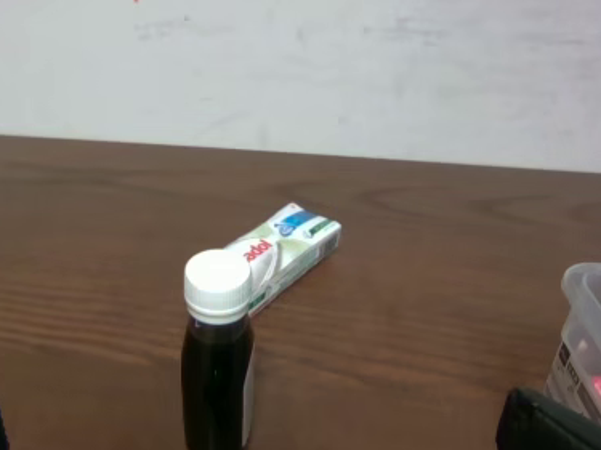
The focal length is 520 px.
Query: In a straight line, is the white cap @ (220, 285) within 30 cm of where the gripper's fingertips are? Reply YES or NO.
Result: YES.
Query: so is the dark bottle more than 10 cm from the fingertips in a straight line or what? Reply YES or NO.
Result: YES.
